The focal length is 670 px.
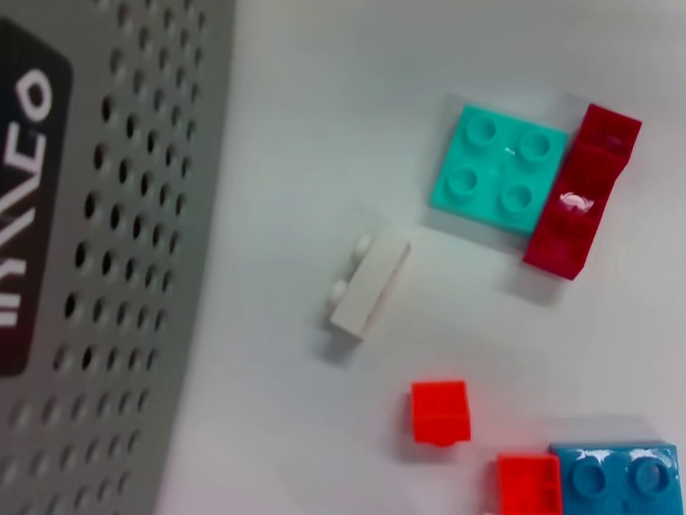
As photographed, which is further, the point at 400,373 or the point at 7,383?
the point at 400,373

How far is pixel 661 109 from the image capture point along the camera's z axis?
0.20 metres

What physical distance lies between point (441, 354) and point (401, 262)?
3.0 centimetres

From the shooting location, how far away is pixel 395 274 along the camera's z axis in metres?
0.20

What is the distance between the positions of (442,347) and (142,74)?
0.11 meters

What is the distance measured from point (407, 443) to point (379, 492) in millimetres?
16

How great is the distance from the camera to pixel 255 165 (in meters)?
0.22

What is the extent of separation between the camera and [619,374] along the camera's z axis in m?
0.19

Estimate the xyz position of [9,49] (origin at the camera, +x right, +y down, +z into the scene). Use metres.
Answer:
(-0.053, -0.033, 0.107)

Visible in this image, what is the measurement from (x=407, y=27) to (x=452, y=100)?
0.03 metres

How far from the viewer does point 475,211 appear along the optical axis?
7.72 inches

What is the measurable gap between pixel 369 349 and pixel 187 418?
0.06 m

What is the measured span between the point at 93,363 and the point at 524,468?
0.12 m

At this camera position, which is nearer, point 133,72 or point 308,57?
point 133,72

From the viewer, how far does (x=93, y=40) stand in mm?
131

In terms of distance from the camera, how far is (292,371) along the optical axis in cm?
20.5

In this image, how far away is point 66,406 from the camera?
13.5 centimetres

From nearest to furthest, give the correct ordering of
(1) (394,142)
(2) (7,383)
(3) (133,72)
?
1. (2) (7,383)
2. (3) (133,72)
3. (1) (394,142)

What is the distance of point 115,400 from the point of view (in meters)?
0.15

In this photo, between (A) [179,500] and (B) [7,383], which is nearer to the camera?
(B) [7,383]

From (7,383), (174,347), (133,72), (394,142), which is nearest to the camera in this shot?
(7,383)

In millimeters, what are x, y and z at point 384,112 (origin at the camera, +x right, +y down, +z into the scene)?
(13, -46, 214)

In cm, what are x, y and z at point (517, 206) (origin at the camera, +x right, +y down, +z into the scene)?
(5.0, -1.4, 19.4)
